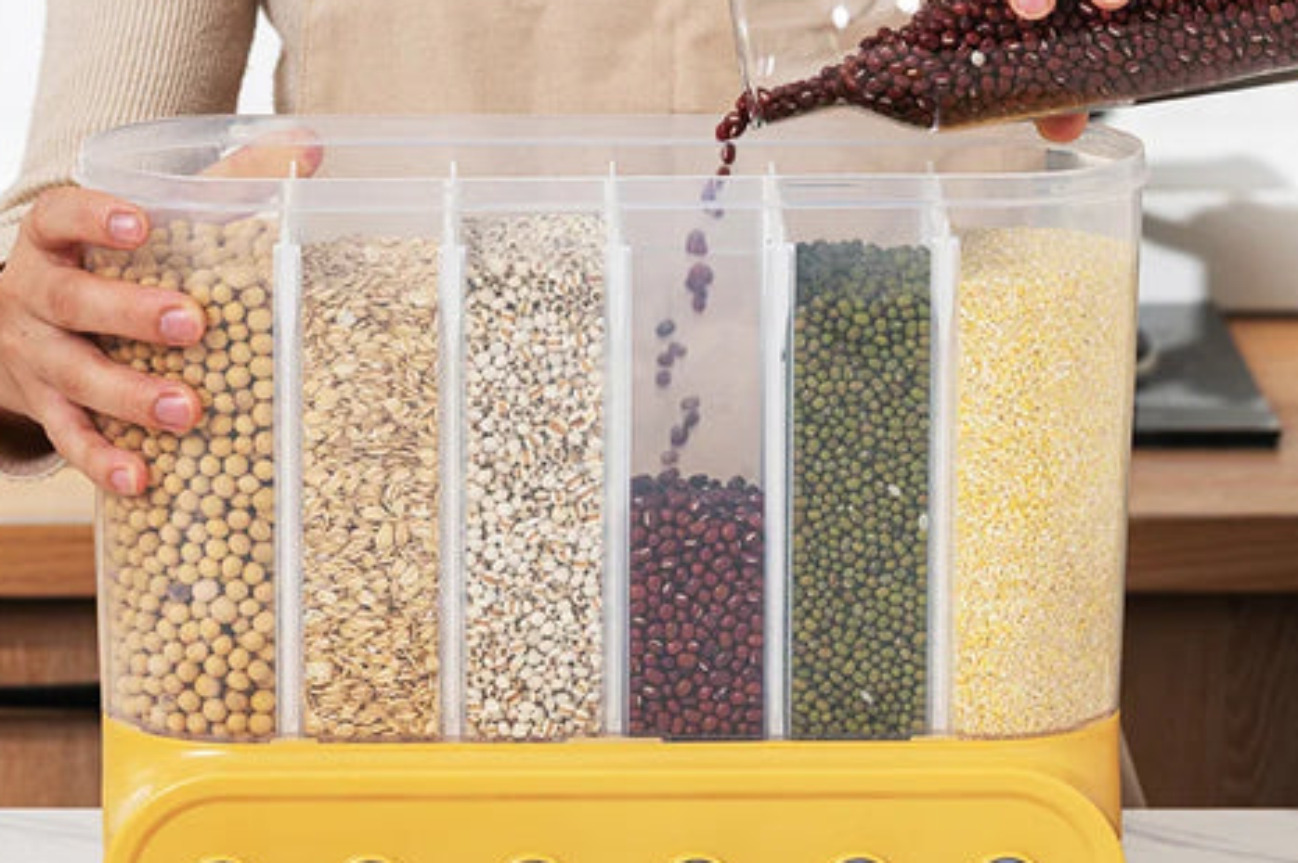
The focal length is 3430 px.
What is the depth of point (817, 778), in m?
1.186
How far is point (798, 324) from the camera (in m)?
1.173
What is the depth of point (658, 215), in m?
1.178
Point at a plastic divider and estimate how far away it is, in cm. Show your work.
Position in the image: (452, 463)
Opposite edges: (452, 162), (452, 736)
Span in the image = 736 − 162 = 574 px
Actual span ≈ 19.8 cm
Distance from the camera = focal length × actual span / span in the image = 3430 × 19.8 / 574 = 118.3 cm
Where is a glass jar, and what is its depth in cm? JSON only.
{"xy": [1076, 48], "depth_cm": 120.2}
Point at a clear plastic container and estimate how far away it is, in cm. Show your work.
Position in the image: (628, 430)
Opposite edges: (118, 438), (1129, 413)
Span in the image = √((1129 − 118)² + (438 − 413)²) = 1011 px
Actual span ≈ 34.9 cm
Distance from the camera = focal length × actual span / span in the image = 3430 × 34.9 / 1011 = 118.4 cm
